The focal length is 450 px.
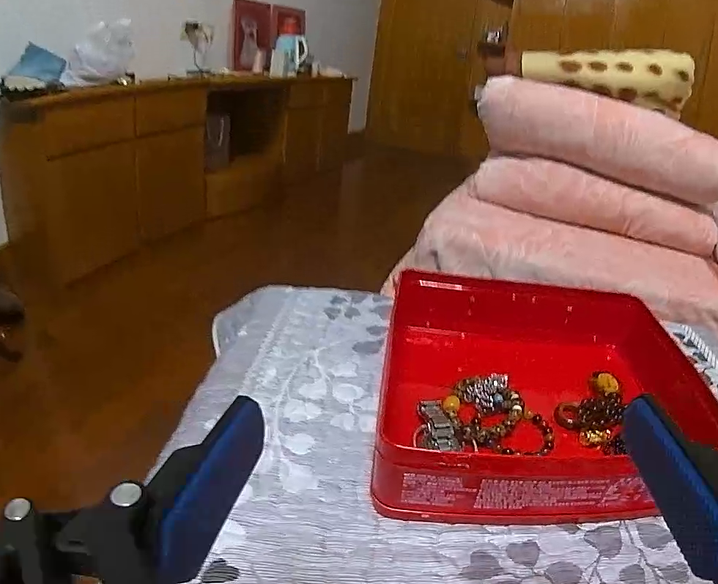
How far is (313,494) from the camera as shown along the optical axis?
26.8 centimetres

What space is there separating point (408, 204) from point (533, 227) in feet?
5.129

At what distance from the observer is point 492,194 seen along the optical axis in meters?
0.999

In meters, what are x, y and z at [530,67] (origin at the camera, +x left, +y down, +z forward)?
(-0.388, -0.533, 0.910)

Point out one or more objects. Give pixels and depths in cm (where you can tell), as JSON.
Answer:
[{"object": "metal watch band", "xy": [439, 427]}, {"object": "red tin box", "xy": [503, 492], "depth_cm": 23.1}, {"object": "wardrobe", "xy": [591, 27], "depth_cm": 250.2}]

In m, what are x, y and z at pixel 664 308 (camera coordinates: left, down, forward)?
(-0.584, 0.038, 0.727)

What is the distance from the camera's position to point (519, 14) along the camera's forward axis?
105.78 inches

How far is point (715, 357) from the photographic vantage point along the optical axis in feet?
1.323

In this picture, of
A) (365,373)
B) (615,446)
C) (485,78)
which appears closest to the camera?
(615,446)

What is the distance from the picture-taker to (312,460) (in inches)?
11.57

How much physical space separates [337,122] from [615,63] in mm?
2087

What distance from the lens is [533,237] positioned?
2.888ft

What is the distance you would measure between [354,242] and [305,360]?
1530 mm

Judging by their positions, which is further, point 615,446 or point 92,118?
point 92,118

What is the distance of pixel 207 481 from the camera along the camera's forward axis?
0.285 ft

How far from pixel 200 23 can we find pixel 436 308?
2.240 metres

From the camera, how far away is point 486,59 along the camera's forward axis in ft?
10.657

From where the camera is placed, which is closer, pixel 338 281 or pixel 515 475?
pixel 515 475
